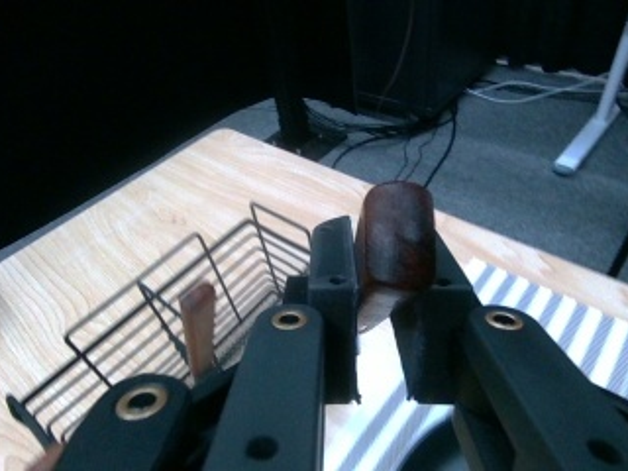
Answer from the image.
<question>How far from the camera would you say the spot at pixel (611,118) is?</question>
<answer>1.59 metres</answer>
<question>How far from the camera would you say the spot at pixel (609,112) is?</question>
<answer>1.54 metres</answer>
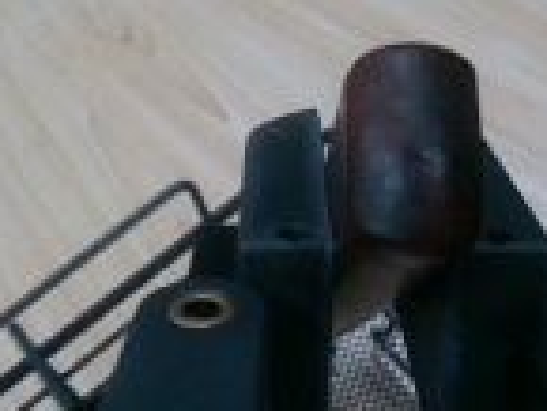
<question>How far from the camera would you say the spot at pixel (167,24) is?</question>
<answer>0.47 metres</answer>
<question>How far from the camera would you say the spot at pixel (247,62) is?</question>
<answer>0.44 metres</answer>
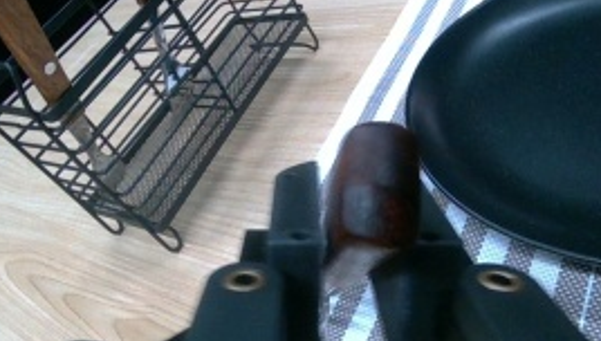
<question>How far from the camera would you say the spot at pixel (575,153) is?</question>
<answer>0.23 metres</answer>
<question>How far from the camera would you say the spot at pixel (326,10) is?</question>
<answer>0.44 metres</answer>
